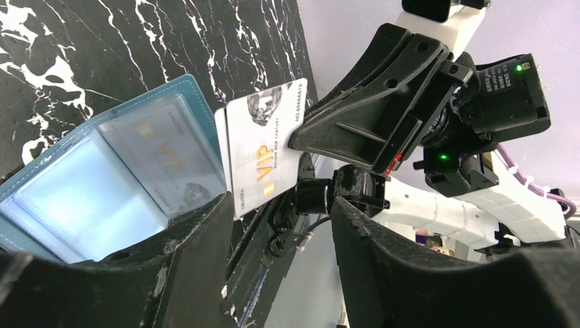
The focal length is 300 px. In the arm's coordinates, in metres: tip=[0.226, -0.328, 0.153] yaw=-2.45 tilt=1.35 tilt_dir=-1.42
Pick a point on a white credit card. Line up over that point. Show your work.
White credit card: pixel (258, 119)
Spot straight below the gripper: (101, 201)
Error right in the image ~ 0.003 m
Error up in the image ~ 0.044 m
Image right, in the arm's axes = (cos(yaw), sin(yaw)) = (cos(-2.45), sin(-2.45)) = (-0.770, -0.638)
Image up, in the arm's axes = (-sin(yaw), cos(yaw)) = (0.638, -0.770)
Move = error right * image right + error up * image up = 0.003 * (-0.770, -0.638) + 0.044 * (0.638, -0.770) = (0.026, -0.036) m
Target = tip + move = (0.226, -0.328) + (0.026, -0.036) = (0.252, -0.364) m
Length of the move = sqrt(0.026**2 + (-0.036)**2) = 0.044 m
Already lined up (within 0.02 m)? 0.044 >= 0.02, so no
